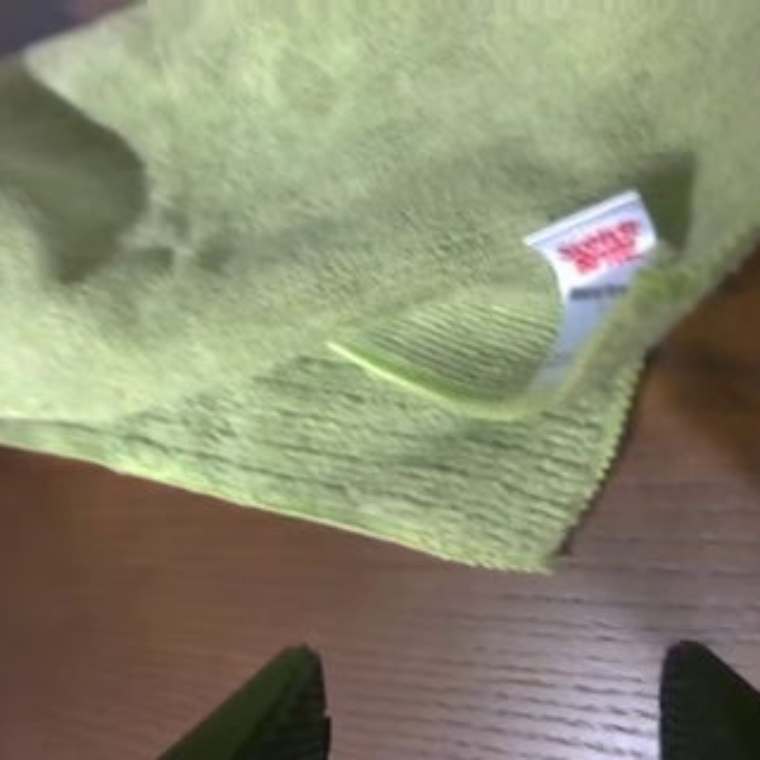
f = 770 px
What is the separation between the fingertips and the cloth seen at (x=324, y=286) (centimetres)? 10.0 centimetres away.
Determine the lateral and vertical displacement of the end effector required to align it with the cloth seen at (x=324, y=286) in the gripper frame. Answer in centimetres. Go 3.4 centimetres left and 3.0 centimetres up.
